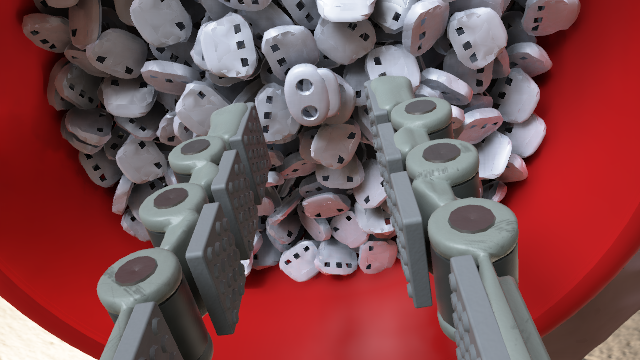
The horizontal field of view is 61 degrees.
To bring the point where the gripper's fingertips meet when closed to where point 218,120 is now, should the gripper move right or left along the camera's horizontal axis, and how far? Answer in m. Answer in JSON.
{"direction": "left", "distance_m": 0.027}

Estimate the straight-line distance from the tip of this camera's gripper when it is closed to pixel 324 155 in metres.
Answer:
0.052

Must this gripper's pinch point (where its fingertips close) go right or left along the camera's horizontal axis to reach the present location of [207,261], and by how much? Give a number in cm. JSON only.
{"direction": "left", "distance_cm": 2.0}

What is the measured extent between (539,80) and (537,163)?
0.107 ft

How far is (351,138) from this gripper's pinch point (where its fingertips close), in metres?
0.059

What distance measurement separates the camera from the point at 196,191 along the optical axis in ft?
0.393

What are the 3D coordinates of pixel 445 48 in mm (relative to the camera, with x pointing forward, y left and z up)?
(192, -44, 46)

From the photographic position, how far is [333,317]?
247mm

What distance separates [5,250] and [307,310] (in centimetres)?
12.5

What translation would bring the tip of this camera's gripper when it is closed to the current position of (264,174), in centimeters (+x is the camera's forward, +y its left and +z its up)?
(1.1, 1.5, -0.5)

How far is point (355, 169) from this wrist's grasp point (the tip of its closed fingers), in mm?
67

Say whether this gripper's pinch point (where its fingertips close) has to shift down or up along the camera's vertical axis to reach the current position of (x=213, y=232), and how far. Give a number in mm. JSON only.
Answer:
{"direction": "down", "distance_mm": 17}

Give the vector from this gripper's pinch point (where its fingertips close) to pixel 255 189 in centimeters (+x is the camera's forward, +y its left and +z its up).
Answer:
(0.1, 1.7, -1.0)

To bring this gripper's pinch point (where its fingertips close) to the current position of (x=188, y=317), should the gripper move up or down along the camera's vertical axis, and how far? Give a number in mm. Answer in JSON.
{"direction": "down", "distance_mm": 32}

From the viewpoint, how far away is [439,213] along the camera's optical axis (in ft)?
0.314

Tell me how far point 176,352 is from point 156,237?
28 millimetres

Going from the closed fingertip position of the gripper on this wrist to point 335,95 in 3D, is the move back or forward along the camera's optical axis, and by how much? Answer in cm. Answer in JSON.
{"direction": "forward", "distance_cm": 3.2}

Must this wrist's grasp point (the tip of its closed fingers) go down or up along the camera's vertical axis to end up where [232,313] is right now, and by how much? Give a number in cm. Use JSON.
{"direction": "down", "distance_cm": 3.5}

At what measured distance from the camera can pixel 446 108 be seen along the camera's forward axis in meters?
0.131

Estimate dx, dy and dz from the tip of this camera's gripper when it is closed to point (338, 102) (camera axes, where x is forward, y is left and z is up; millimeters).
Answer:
(34, -7, 19)
